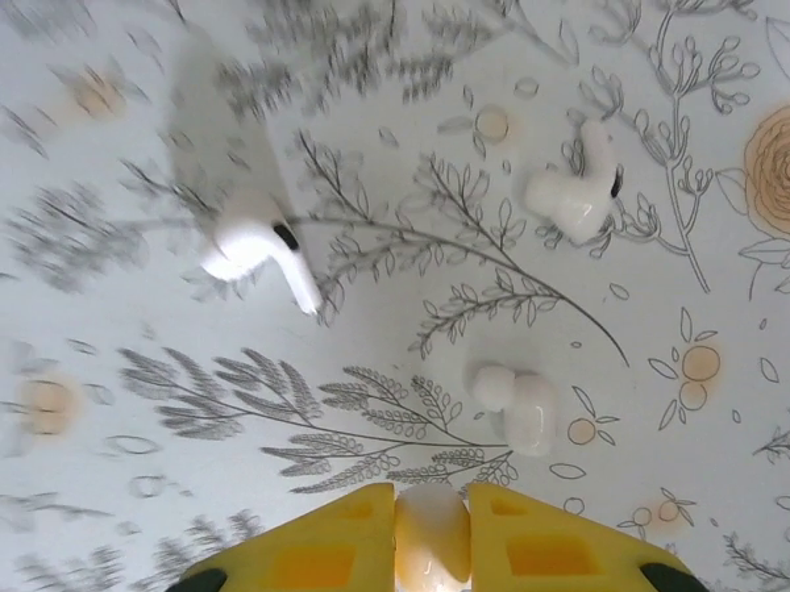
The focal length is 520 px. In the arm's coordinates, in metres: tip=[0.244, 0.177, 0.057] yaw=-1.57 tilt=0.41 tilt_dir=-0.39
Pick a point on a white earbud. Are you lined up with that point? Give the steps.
White earbud: at (577, 203)
Spot straight below the gripper: (431, 511)
Gap right in the picture ~ 0.044 m
Gap up in the picture ~ 0.060 m
Picture right, in the arm's axes = (cos(yaw), sin(yaw)) = (cos(-1.57), sin(-1.57)) = (0.001, -1.000)
Picture up, in the arm's axes = (-sin(yaw), cos(yaw)) = (1.000, 0.001)
Move = gap right * picture right + gap up * picture up = 0.044 * (0.001, -1.000) + 0.060 * (1.000, 0.001) = (0.060, -0.044) m
New position = tip + move = (0.244, 0.177) + (0.060, -0.044) = (0.304, 0.133) m
Length of the move = sqrt(0.060**2 + (-0.044)**2) = 0.074 m
Lined up (within 0.02 m)? 0.074 >= 0.02, so no
